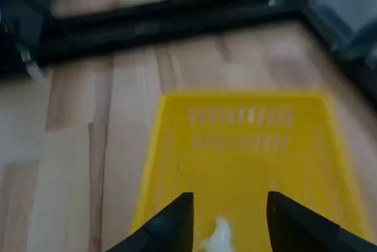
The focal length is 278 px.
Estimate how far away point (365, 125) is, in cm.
23.9
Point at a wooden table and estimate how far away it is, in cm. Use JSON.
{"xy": [38, 185], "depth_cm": 22.6}
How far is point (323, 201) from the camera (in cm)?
17.3
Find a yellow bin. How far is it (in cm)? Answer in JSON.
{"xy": [247, 146], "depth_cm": 21.7}
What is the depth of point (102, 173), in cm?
22.8
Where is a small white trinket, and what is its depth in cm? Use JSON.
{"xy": [220, 241], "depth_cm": 18.4}
